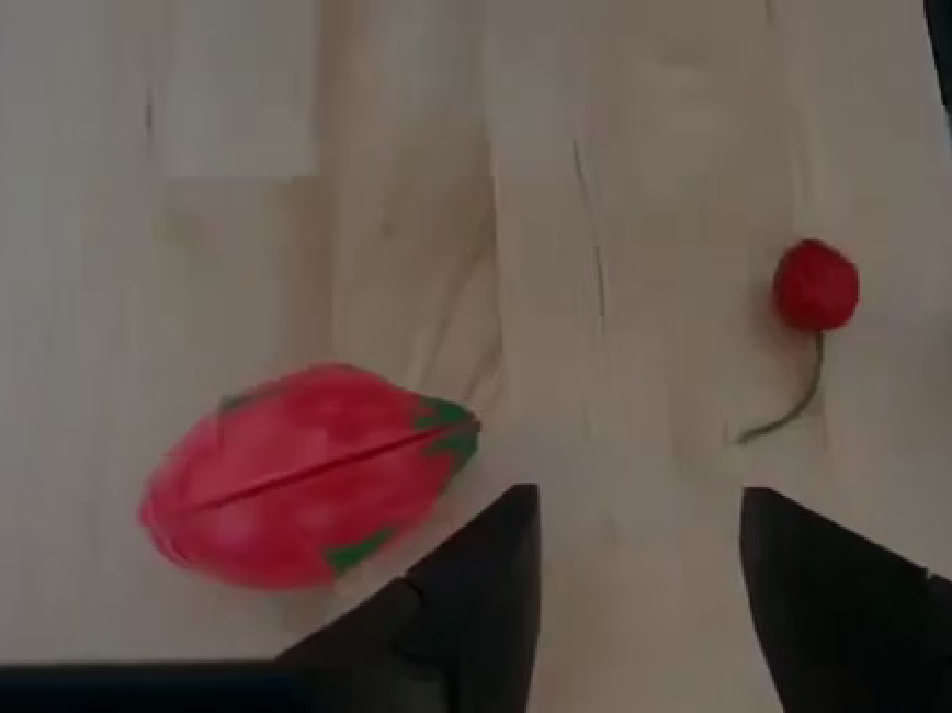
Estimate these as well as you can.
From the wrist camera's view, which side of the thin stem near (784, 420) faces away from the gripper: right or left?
right
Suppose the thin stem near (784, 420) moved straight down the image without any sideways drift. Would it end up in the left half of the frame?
no
